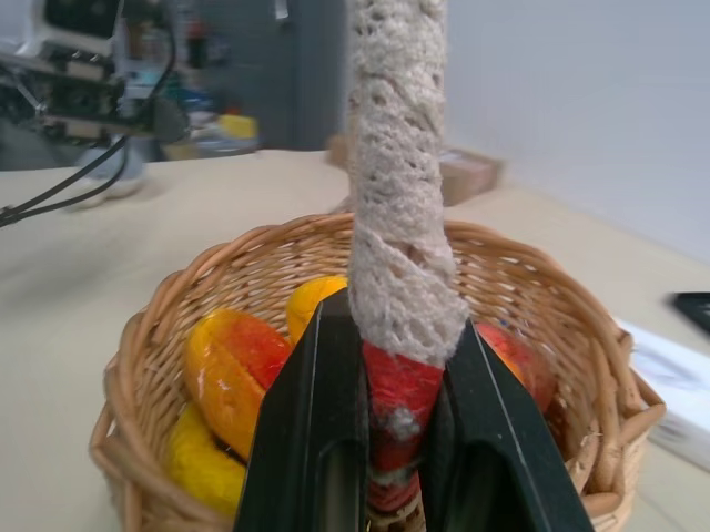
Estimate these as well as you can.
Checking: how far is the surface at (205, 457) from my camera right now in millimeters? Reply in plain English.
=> 184 millimeters from the camera.
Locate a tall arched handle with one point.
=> (399, 221)
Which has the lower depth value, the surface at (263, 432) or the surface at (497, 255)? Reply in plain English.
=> The surface at (263, 432) is nearer the lens.
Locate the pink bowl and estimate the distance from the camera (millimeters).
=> I can't see the pink bowl here.
